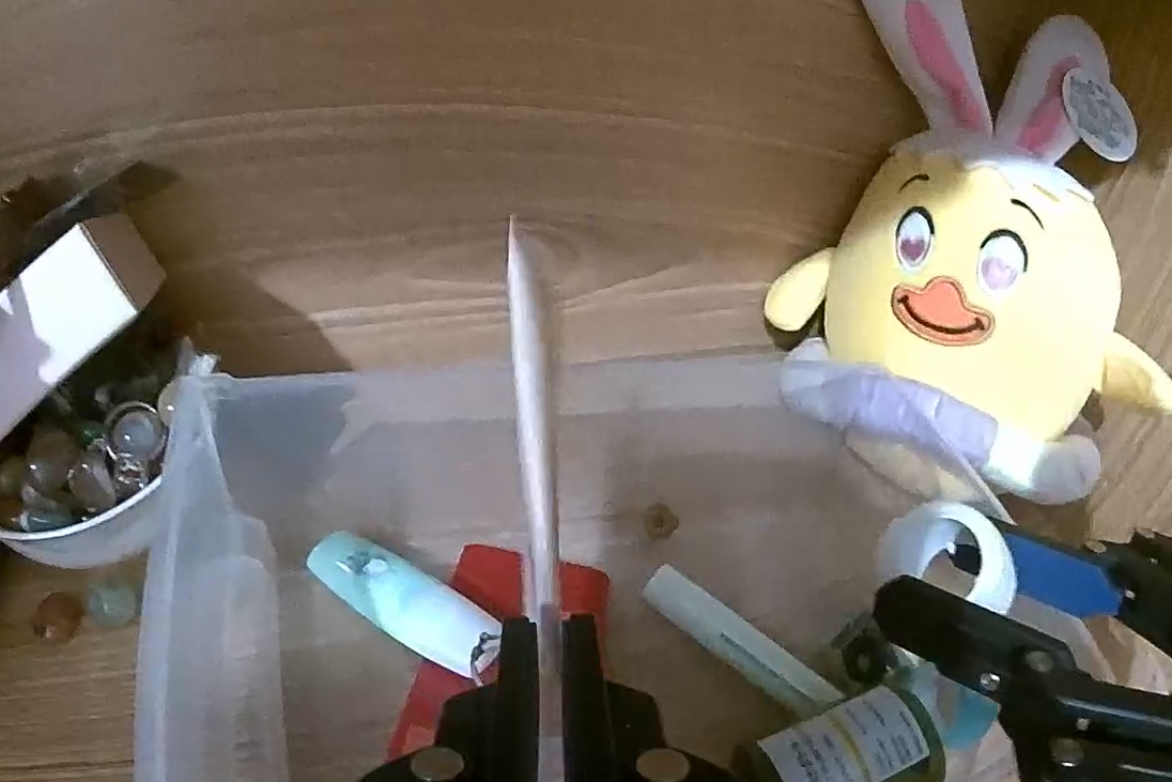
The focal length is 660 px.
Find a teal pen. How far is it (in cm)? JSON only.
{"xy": [394, 598], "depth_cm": 19.5}
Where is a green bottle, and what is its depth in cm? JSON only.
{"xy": [859, 748], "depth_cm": 14.7}
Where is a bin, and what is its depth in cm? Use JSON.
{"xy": [201, 529], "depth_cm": 15.6}
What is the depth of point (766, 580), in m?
0.25
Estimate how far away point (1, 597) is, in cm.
17.9
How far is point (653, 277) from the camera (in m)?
0.31
